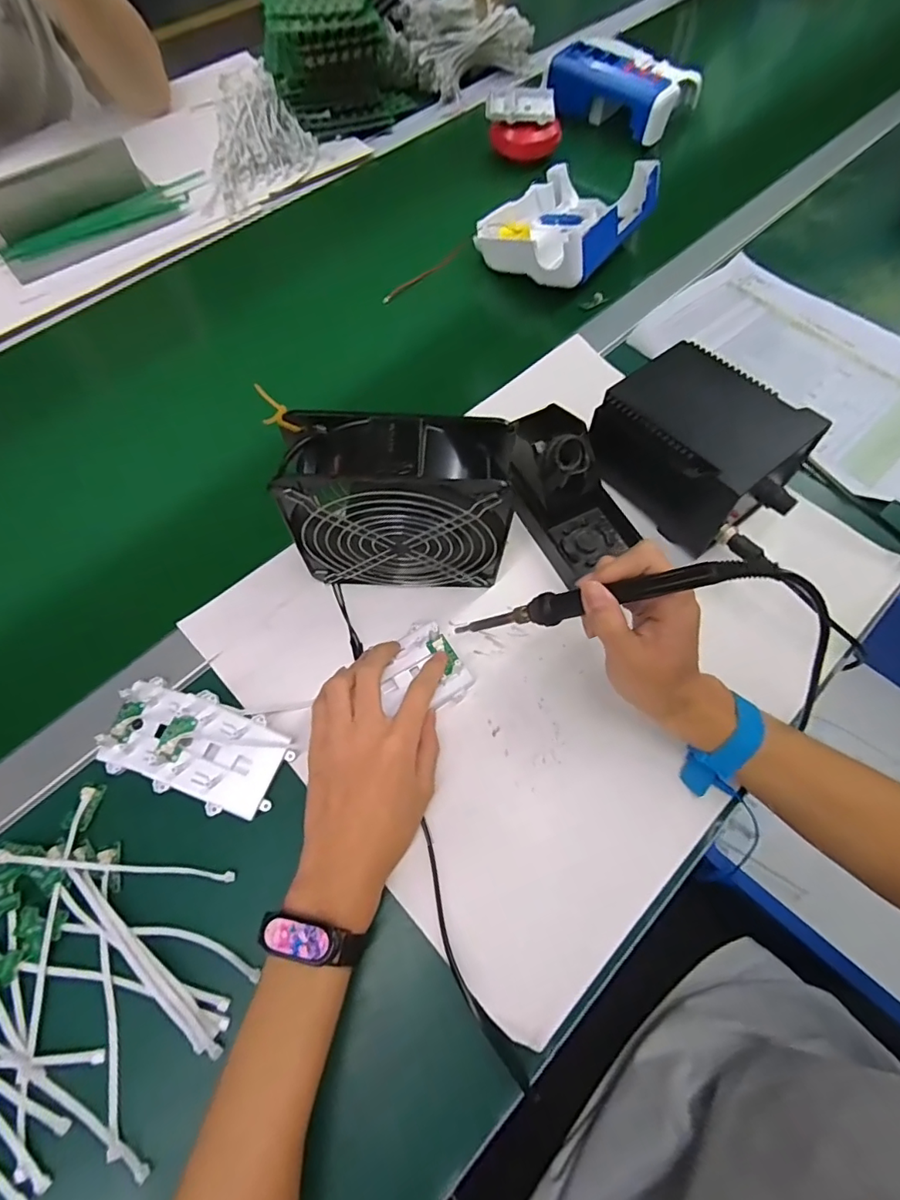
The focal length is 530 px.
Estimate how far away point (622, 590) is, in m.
0.327
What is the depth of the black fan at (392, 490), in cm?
38.5
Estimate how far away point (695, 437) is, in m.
0.408
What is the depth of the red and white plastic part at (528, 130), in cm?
70.2
